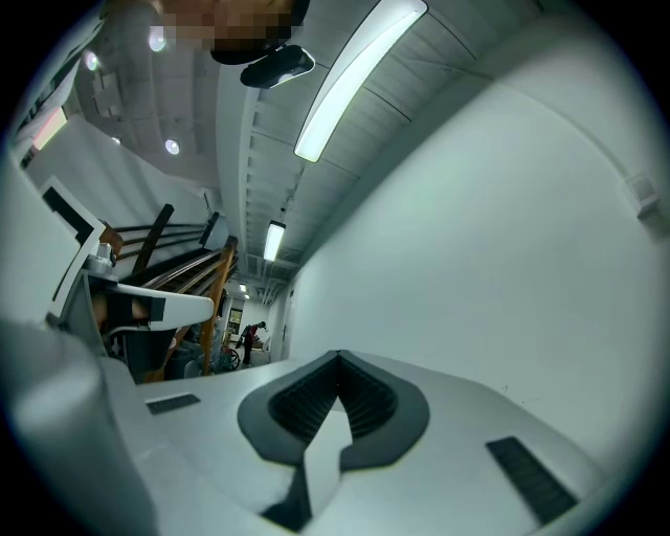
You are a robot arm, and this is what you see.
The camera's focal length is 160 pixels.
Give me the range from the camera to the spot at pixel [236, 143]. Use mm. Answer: 1010 mm.
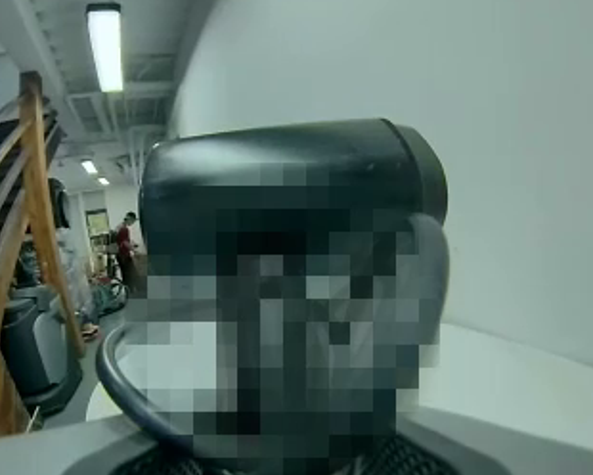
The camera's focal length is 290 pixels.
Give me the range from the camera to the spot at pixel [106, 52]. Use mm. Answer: 1704 mm.
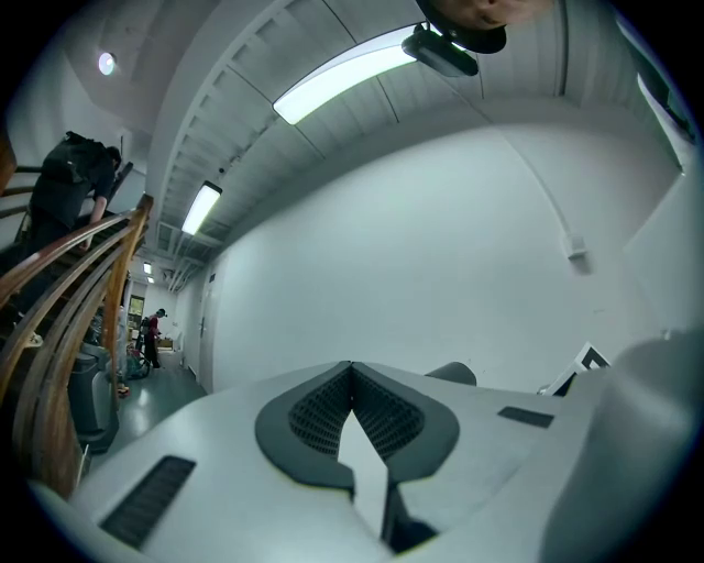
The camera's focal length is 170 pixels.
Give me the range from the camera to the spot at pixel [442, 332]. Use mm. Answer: 586 mm.
